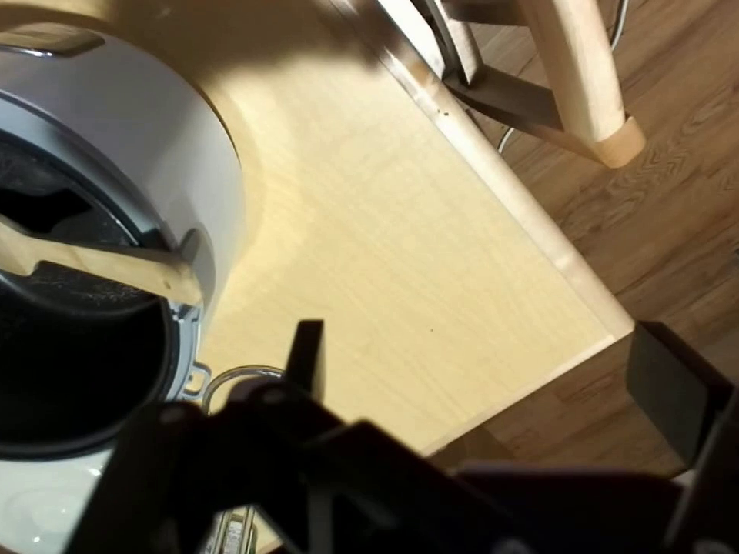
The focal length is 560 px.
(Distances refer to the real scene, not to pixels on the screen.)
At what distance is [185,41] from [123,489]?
1.479 feet

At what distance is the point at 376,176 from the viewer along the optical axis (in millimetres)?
527

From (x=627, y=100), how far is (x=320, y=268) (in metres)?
1.025

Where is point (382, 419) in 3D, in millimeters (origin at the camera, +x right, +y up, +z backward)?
(15, -174, -686)

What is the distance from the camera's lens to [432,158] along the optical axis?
0.518 m

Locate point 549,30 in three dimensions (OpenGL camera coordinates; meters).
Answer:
(0.122, 0.168, -0.384)

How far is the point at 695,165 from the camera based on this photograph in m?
1.363

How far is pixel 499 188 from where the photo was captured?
534 mm

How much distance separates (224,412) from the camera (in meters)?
0.117

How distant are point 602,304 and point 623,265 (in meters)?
0.990

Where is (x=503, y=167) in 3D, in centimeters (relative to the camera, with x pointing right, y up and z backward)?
(12.6, 10.3, -53.2)

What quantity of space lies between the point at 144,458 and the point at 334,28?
43.3 centimetres

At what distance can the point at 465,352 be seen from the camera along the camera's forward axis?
63.5 cm

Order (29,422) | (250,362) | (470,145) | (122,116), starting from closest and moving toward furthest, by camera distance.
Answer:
(122,116)
(29,422)
(470,145)
(250,362)

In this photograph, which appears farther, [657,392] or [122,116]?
[122,116]

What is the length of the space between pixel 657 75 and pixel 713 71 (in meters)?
0.126

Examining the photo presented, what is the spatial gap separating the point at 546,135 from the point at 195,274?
0.339 meters

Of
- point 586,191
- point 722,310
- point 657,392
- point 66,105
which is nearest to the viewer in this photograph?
point 657,392

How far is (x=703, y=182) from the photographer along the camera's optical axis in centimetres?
138.6

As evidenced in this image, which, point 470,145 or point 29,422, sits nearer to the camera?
point 29,422

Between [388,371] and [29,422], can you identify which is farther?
[388,371]

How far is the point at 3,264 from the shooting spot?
1.501ft

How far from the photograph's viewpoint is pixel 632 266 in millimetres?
1501
